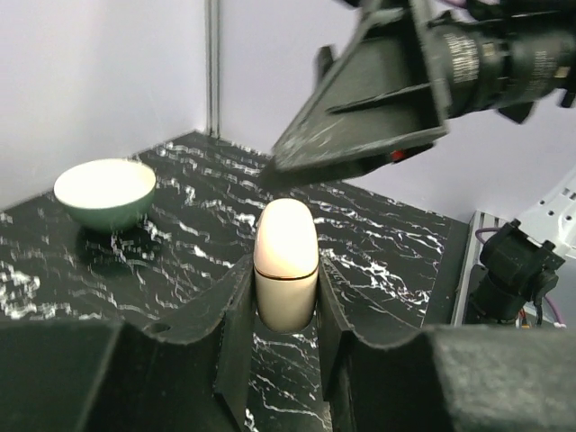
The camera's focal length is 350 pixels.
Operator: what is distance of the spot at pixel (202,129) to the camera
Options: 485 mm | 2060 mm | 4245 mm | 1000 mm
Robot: 1000 mm
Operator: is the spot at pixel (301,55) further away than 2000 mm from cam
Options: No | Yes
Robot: No
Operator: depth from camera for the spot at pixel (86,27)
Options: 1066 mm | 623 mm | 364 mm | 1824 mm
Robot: 623 mm
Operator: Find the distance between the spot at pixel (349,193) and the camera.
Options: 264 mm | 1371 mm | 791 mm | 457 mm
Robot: 791 mm
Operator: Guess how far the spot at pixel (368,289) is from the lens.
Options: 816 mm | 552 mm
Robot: 552 mm
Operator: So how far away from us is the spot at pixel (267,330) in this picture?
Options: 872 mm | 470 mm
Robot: 470 mm
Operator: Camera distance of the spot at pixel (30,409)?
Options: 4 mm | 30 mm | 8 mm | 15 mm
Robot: 30 mm
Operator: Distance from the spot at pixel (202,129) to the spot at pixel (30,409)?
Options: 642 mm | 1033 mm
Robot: 1033 mm
